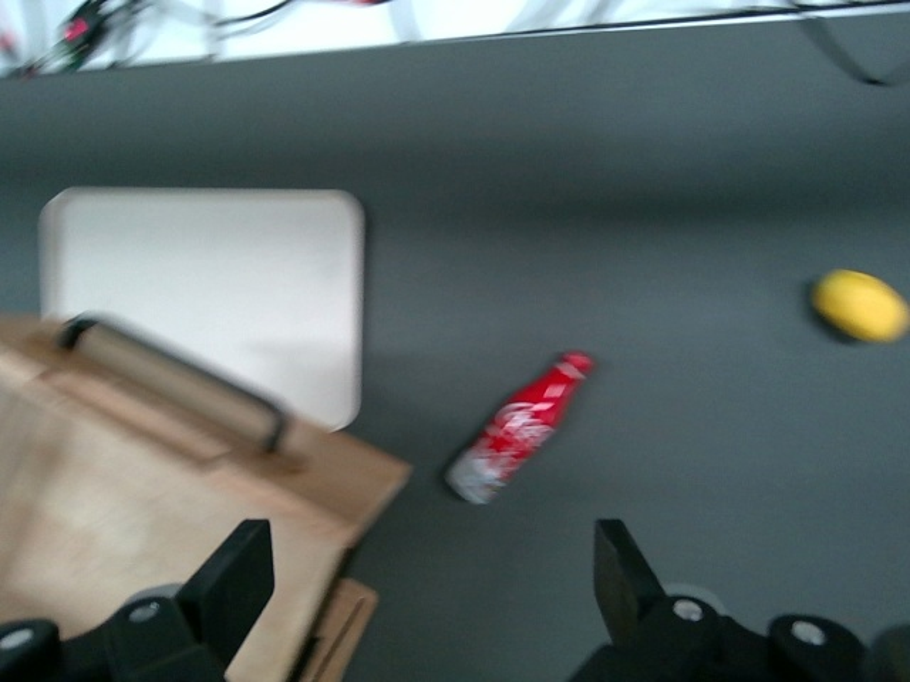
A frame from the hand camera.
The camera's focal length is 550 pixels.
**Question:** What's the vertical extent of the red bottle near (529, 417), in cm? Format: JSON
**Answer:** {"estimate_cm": 4.2}

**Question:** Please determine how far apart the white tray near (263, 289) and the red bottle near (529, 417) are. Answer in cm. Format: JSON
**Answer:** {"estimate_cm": 33.2}

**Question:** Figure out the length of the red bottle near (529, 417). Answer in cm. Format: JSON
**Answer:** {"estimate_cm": 19.7}

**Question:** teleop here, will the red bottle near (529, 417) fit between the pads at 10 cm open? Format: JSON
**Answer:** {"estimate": true}

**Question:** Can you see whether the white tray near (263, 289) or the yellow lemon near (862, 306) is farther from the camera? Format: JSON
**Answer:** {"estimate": "white tray"}

